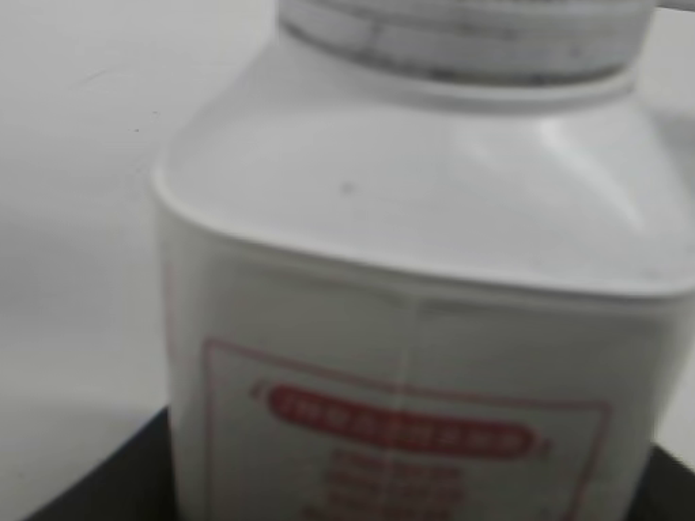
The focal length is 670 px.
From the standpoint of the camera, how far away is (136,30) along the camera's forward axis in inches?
15.25

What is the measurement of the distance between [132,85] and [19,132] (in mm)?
66

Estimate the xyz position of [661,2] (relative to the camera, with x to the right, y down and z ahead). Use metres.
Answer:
(0.272, -0.223, 0.564)

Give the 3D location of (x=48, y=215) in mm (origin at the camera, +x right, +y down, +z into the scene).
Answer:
(-100, -15, 228)

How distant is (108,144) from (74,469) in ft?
0.518

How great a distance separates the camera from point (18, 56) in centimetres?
34.0

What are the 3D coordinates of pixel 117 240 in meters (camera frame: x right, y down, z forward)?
(-0.074, -0.007, 0.220)

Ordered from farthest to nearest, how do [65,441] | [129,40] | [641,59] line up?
[641,59]
[129,40]
[65,441]

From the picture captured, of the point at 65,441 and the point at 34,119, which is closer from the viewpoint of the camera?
the point at 65,441

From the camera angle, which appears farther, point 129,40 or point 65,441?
point 129,40

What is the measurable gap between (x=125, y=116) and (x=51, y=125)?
0.030 metres

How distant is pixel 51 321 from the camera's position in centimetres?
18.6

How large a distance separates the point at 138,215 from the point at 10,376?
7.7 cm

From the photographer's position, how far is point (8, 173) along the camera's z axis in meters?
0.248

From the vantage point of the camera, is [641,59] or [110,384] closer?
[110,384]

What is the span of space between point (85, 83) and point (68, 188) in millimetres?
100

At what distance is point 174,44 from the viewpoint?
1.229 feet

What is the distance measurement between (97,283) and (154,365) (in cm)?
4.0

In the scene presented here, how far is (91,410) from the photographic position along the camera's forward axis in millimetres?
163

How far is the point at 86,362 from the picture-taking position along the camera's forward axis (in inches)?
6.90

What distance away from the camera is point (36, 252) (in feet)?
0.693

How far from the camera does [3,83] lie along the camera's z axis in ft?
1.020

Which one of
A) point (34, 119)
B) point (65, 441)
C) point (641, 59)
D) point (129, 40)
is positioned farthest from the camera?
point (641, 59)
